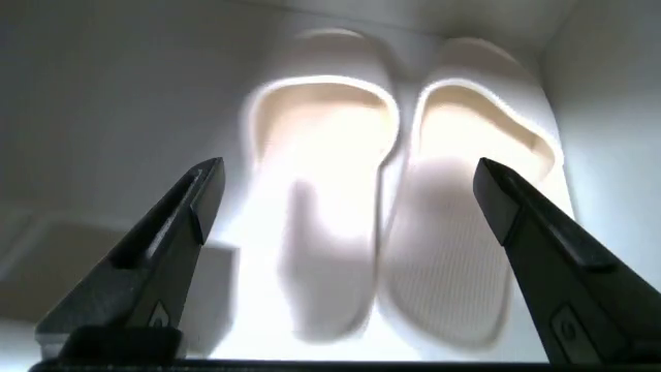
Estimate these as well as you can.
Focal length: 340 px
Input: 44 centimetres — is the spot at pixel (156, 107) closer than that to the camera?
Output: Yep
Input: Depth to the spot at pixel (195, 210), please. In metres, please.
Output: It's 0.10 metres away.
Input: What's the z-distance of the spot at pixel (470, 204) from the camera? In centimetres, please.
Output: Roughly 21 centimetres.
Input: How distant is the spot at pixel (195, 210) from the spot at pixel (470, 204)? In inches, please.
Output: Looks like 7 inches.
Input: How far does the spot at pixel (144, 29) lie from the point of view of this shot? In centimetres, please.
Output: It's 27 centimetres away.
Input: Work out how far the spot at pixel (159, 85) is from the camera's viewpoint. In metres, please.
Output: Estimated at 0.25 metres.
